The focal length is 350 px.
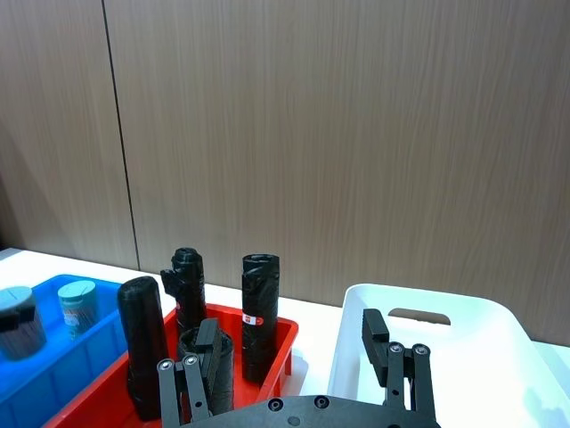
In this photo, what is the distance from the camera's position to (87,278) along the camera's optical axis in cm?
55.4

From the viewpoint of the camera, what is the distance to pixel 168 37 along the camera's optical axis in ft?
1.858

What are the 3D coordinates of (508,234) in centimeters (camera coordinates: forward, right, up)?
(50.1, 32.5, -2.8)

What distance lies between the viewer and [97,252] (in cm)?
76.8

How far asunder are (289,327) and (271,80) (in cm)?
36.3

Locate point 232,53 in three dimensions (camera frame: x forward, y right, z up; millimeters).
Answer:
(542, -80, 251)

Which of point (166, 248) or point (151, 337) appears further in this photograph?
point (166, 248)

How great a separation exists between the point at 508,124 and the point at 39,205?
898mm

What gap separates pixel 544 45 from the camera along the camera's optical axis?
0.410 m

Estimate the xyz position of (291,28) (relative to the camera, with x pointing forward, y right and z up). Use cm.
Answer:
(50.1, 1.2, 26.6)

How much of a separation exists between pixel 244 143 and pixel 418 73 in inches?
11.09

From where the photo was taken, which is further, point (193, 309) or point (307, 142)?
point (307, 142)

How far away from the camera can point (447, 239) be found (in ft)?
1.753

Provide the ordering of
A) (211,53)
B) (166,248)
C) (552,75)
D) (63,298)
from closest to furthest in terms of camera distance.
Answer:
(552,75)
(63,298)
(211,53)
(166,248)

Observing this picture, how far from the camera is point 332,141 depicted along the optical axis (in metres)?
0.539

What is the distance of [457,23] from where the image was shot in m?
0.432

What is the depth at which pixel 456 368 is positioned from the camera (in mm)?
466

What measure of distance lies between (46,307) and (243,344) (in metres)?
0.345

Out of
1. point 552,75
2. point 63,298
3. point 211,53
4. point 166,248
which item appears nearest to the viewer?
point 552,75

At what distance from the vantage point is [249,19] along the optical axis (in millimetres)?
516

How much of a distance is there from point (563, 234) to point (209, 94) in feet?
1.844

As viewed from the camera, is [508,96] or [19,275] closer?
[508,96]

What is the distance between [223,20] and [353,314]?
471mm
